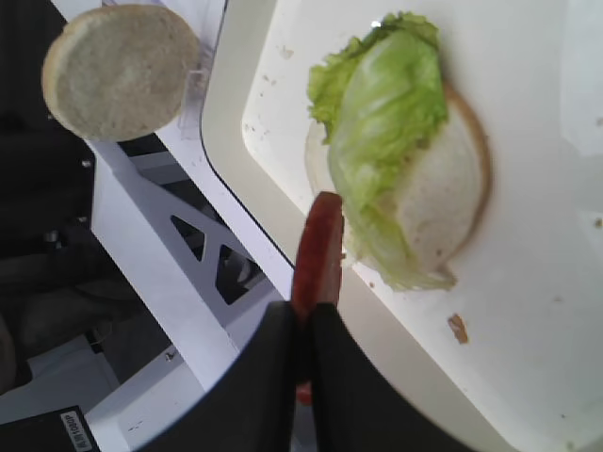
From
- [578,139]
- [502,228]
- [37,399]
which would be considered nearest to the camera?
[578,139]

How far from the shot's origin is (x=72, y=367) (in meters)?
2.73

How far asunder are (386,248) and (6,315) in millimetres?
1233

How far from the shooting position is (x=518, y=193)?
17.5 centimetres

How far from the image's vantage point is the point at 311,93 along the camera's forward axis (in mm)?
200

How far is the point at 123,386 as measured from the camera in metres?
0.59

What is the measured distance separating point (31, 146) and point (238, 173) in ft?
0.71

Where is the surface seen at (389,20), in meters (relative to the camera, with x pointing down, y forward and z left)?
(-0.071, 0.172, -0.032)

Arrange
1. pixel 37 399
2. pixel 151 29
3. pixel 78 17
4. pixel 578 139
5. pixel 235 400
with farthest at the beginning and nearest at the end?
pixel 37 399 → pixel 151 29 → pixel 78 17 → pixel 578 139 → pixel 235 400

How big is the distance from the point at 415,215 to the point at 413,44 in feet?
0.22

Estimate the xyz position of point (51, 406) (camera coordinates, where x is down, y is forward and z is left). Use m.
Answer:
(1.057, 2.516, 1.371)

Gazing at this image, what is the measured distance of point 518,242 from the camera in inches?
7.06

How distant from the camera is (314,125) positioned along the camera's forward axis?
0.729 feet

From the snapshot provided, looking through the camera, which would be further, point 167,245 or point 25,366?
point 25,366

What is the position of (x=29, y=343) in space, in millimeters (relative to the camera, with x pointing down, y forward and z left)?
(335, 1180, 698)

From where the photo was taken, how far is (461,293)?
20.3cm

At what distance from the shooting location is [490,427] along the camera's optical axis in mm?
209

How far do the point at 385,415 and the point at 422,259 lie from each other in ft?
0.44

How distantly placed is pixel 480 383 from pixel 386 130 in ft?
0.40

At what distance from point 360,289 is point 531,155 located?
0.11 meters

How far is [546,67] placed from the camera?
15.8 centimetres

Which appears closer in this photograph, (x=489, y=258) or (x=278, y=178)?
(x=489, y=258)

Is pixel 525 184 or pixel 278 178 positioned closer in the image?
pixel 525 184
